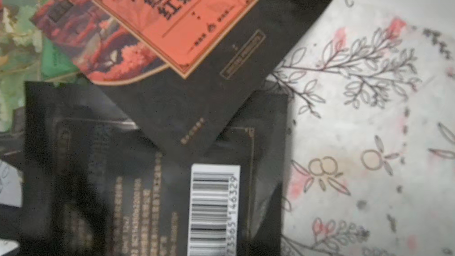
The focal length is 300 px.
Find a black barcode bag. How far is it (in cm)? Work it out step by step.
Position in the image: (146, 219)
Opposite edges: (22, 212), (281, 223)
Apparent size = sqrt((281 - 22)^2 + (223 - 212)^2) = 259 px
Physical size ≈ 8.8 cm
Depth = focal length * physical size / apparent size = 300 * 8.8 / 259 = 10.2 cm
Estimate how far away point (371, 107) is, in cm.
9.5
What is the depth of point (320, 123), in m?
0.100
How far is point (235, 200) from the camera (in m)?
0.100
